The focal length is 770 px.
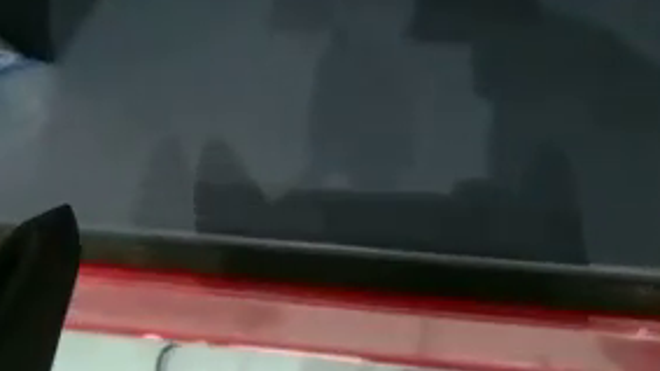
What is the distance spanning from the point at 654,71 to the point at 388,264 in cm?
7.6

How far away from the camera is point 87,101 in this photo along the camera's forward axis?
0.20 meters

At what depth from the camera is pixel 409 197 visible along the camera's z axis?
0.18 meters

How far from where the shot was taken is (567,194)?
180mm

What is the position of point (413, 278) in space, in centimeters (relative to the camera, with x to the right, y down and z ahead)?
(2.0, 2.3, 18.4)

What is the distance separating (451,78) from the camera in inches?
7.32

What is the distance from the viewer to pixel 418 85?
187 millimetres

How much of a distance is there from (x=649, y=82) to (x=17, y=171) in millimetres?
157

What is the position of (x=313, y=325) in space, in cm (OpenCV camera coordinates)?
(-0.4, 3.6, 19.2)

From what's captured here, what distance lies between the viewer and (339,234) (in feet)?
0.61

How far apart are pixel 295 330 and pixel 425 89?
0.227 ft

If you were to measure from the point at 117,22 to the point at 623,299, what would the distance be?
0.14m

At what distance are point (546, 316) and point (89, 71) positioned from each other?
0.421 feet

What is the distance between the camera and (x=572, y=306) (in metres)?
0.18

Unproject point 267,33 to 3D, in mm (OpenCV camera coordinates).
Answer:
(-16, -37, 193)

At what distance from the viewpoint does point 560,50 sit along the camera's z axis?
184mm

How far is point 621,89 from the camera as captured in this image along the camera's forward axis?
0.594ft
